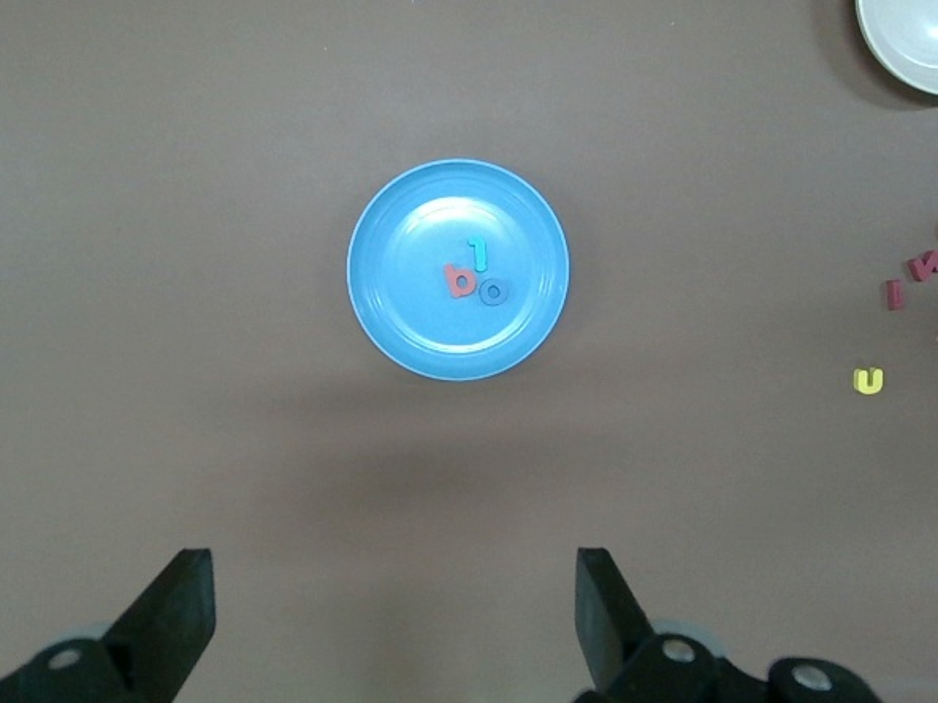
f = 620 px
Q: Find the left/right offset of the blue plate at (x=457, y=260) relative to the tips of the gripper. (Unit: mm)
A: 29 millimetres to the right.
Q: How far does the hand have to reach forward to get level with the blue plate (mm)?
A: 408 millimetres.
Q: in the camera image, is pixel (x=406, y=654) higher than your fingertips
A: No.
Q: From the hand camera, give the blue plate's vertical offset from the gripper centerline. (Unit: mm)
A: 90 millimetres up.
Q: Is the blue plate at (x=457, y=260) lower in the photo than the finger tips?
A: No.
